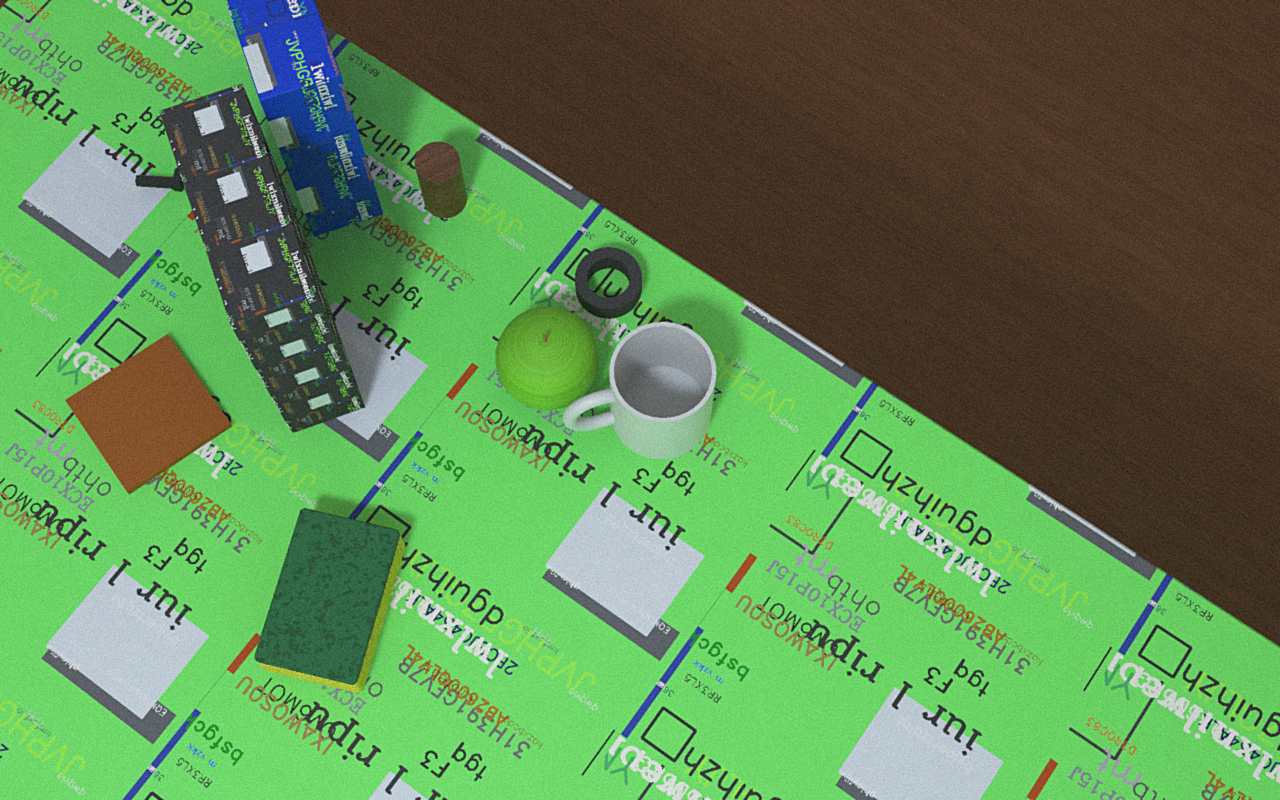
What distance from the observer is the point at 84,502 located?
126.5 centimetres

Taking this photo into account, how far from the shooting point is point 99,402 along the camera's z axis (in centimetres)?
128.4

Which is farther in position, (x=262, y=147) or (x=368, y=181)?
(x=368, y=181)

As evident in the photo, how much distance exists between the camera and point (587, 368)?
1.246 meters

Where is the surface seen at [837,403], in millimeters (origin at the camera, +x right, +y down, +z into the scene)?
(145, 3, 1293)

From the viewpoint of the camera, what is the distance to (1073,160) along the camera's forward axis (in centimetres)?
230.7

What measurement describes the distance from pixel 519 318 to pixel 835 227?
1088 millimetres

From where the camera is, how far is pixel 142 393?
1.286 meters

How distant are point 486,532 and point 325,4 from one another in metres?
1.327

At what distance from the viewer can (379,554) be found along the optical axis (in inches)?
47.84

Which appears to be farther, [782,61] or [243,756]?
[782,61]

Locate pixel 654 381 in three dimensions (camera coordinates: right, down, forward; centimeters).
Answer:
(1.1, -1.4, 129.4)

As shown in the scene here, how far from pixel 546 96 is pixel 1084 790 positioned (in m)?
1.387

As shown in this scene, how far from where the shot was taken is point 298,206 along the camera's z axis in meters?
1.345

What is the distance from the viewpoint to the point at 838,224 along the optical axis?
2.275m

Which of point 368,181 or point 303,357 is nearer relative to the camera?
point 303,357

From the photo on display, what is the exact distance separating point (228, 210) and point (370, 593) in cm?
28.0
